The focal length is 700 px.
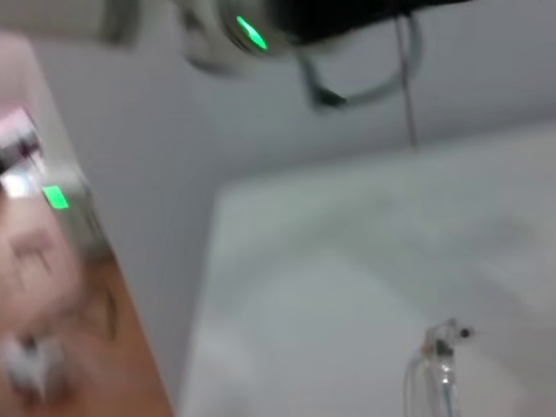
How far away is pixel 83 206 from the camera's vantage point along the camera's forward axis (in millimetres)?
2263

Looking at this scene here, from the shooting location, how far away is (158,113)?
791 mm

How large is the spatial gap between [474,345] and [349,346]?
82 mm

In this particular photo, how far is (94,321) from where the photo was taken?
2.04 metres

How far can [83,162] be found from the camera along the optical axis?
2.727 ft

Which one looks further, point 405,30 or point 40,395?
point 40,395

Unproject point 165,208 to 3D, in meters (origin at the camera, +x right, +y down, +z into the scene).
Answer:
(-0.136, 0.000, 0.854)

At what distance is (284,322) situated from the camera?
51.5 centimetres

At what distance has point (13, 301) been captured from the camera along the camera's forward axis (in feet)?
7.20

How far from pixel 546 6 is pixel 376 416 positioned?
48.0cm

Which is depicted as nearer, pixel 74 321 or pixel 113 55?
pixel 113 55

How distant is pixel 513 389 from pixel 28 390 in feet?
5.32

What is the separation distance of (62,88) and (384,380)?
51.5cm

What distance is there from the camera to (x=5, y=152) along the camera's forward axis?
2996 millimetres

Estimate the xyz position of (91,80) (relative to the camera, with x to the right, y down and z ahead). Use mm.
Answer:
(-201, -139, 776)

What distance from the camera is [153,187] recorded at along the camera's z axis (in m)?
0.84

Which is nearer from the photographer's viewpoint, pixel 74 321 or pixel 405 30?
pixel 405 30
